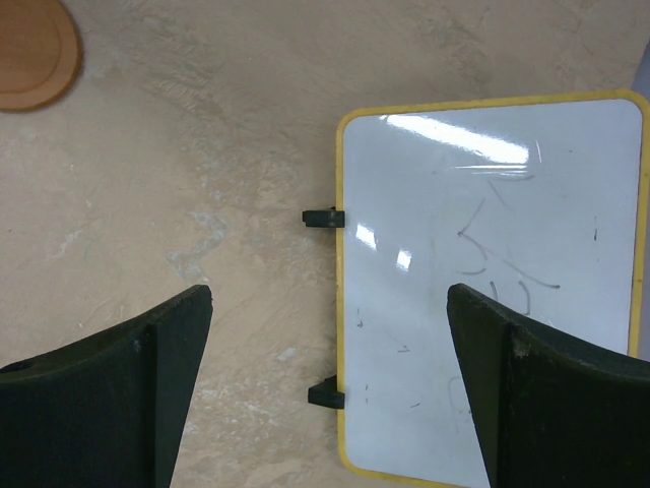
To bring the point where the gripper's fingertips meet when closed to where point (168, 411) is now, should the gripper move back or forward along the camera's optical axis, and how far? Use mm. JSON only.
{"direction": "back", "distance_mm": 39}

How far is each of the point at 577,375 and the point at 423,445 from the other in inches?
11.12

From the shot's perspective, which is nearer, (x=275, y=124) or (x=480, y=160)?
(x=480, y=160)

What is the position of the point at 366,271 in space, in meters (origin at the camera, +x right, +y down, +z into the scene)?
(0.027, 0.018, 0.315)

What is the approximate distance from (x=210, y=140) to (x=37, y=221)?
13.6 cm

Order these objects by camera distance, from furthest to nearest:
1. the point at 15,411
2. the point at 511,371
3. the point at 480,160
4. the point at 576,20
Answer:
the point at 576,20 > the point at 480,160 > the point at 511,371 > the point at 15,411

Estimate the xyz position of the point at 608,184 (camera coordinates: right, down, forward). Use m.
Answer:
(0.185, -0.043, 0.263)

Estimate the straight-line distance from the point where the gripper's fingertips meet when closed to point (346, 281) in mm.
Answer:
171

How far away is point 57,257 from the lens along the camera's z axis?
28.6 cm

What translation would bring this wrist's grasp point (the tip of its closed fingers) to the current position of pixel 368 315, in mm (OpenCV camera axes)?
(30, 37, 169)

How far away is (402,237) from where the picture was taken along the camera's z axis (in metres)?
0.305

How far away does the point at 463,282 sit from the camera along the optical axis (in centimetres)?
29.6

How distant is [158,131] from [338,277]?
177 mm

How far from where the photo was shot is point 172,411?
0.370ft

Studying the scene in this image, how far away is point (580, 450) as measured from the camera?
0.234 ft

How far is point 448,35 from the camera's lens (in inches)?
14.35

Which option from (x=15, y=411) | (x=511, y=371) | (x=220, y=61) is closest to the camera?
(x=15, y=411)

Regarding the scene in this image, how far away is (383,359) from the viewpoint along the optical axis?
1.045ft

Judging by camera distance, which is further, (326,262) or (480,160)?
(326,262)

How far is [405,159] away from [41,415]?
0.273 metres

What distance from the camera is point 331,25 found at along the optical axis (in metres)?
0.332

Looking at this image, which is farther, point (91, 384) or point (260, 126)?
point (260, 126)

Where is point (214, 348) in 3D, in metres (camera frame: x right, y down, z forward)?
(-0.095, 0.081, 0.324)

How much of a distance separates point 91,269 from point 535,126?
0.334m

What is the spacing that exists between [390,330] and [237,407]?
0.144 metres

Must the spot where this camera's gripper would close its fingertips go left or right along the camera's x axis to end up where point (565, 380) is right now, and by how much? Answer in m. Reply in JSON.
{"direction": "right", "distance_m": 0.046}

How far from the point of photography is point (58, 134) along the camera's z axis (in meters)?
0.280
